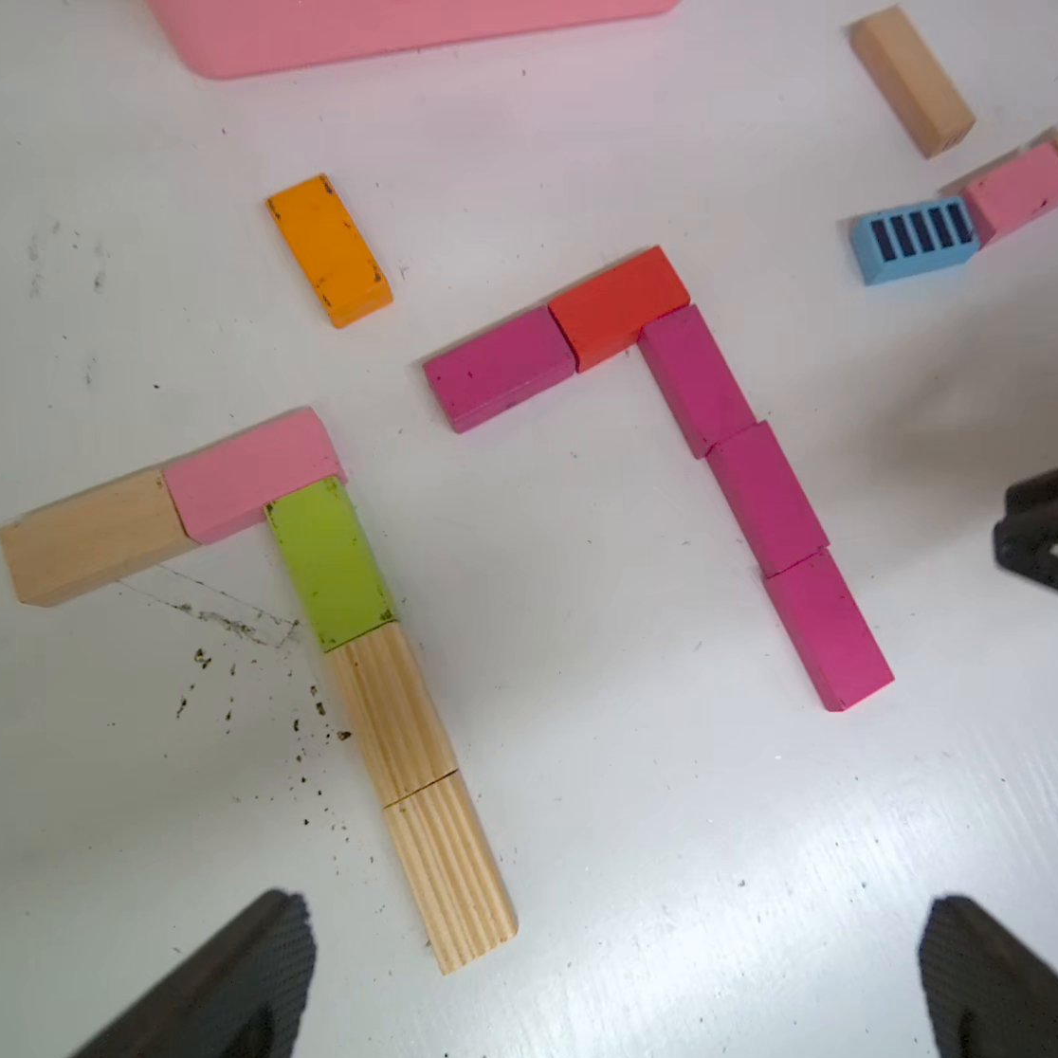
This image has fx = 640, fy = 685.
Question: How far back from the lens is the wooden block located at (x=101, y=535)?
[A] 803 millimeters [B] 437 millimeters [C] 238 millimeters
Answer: [C] 238 millimeters

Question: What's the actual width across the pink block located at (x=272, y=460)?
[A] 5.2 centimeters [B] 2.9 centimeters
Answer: [B] 2.9 centimeters

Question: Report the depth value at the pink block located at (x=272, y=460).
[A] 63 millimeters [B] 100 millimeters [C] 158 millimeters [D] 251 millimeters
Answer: [D] 251 millimeters

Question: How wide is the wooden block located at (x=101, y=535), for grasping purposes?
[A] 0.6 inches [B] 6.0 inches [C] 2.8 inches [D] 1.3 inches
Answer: [D] 1.3 inches

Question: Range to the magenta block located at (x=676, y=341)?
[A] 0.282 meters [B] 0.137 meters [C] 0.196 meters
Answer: [A] 0.282 meters

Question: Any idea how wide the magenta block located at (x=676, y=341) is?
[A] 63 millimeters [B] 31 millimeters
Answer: [B] 31 millimeters

